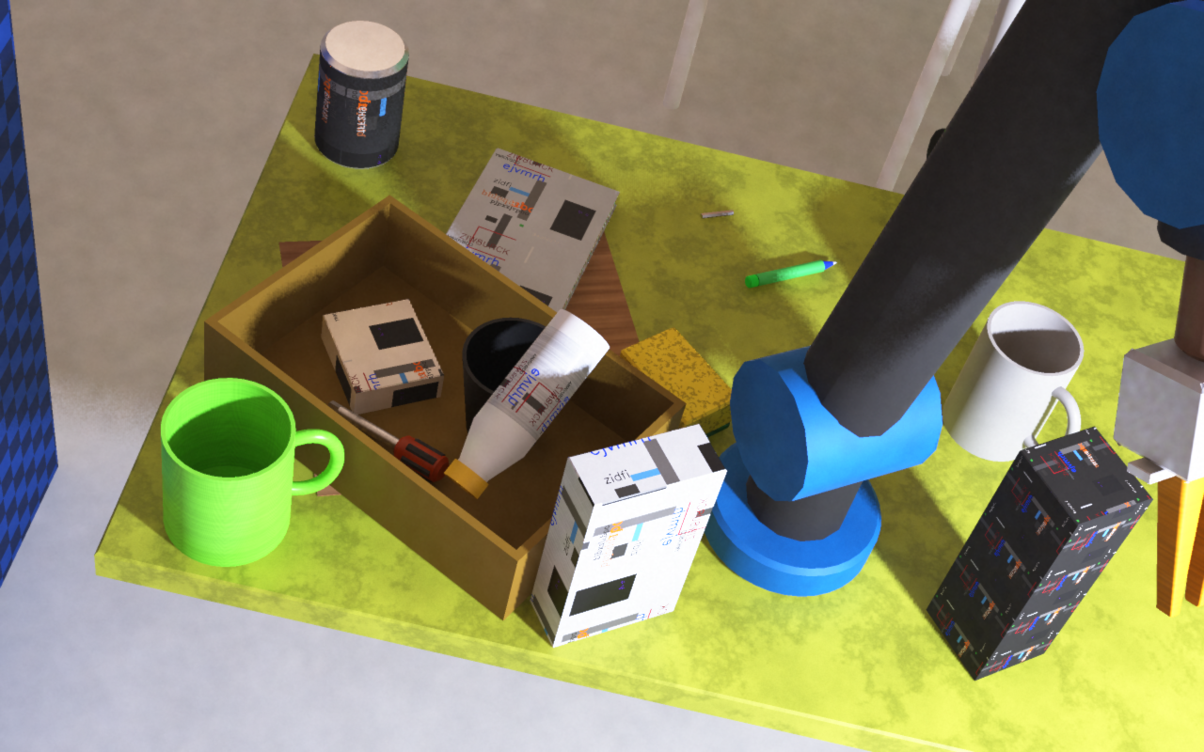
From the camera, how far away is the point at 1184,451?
83.0 cm

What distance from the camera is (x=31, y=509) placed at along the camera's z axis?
2.051m

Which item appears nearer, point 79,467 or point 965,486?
point 965,486

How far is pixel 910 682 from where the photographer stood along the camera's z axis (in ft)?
4.022

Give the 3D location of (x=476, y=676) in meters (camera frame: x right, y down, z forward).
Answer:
(-0.152, 0.363, 2.036)

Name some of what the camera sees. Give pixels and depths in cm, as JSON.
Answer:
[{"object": "screwdriver", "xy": [403, 446], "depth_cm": 125.3}, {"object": "book", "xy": [534, 225], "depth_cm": 144.2}]

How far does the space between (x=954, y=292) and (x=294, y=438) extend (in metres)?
0.452

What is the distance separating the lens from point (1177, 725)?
4.079 ft

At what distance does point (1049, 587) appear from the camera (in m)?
1.156

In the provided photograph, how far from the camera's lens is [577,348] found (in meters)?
1.186

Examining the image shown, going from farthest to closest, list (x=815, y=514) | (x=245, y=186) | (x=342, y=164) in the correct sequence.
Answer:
(x=245, y=186)
(x=342, y=164)
(x=815, y=514)

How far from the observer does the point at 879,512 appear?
1283 millimetres

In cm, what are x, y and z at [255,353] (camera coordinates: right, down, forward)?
(-25.1, -1.6, 121.9)

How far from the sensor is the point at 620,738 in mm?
2016

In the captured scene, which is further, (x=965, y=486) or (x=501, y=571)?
(x=965, y=486)

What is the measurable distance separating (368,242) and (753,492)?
0.372m

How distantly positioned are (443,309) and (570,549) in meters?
0.329

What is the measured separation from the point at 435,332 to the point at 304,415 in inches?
7.02
